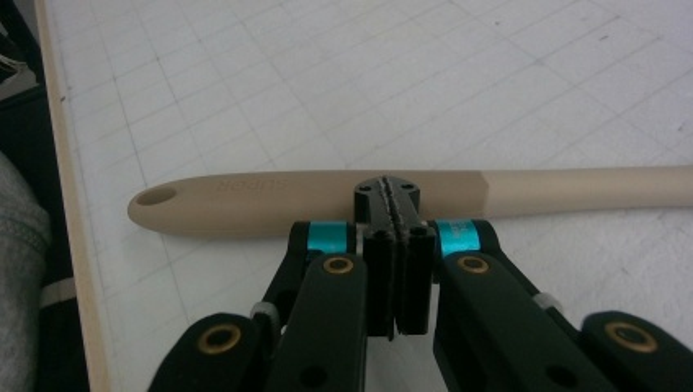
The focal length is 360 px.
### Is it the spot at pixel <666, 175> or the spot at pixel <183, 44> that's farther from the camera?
spot at pixel <183, 44>

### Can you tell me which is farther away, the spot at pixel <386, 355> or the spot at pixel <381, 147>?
spot at pixel <381, 147>

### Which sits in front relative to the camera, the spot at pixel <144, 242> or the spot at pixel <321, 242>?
spot at pixel <321, 242>

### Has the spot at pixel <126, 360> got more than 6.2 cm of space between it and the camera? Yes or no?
yes

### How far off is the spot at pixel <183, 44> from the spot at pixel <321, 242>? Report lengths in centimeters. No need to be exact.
16

